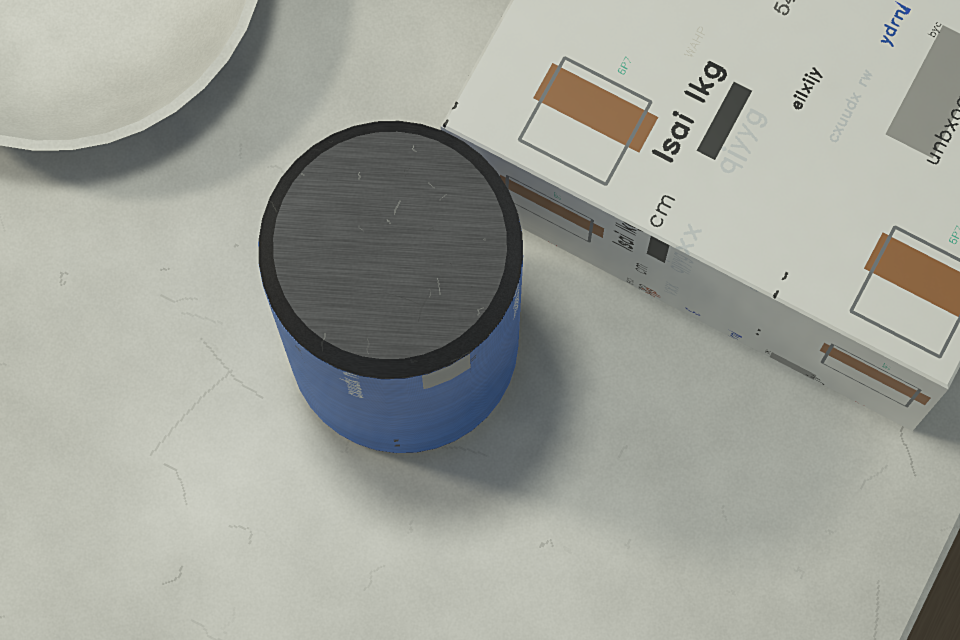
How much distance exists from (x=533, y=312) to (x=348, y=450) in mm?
67

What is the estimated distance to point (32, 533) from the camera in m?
0.818

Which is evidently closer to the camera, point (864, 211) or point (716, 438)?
point (864, 211)

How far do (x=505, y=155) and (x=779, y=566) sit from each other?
145 mm

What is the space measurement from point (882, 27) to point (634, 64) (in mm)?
68

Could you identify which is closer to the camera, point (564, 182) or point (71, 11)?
point (564, 182)

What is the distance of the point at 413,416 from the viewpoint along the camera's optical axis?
0.760 meters

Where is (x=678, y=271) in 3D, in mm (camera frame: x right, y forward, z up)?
(55, 788, 13)

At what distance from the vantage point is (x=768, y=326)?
2.605ft

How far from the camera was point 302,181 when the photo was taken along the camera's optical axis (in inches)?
28.06

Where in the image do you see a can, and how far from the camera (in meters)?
(395,283), 0.707 meters

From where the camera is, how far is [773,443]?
82.2cm

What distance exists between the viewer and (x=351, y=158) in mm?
714

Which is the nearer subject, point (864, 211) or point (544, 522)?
point (864, 211)

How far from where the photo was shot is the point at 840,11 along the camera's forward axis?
77.9 centimetres

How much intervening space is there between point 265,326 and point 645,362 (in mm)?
110

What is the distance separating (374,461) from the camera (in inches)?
32.35

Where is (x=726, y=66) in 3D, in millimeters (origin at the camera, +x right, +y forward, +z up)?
(67, 776, 69)
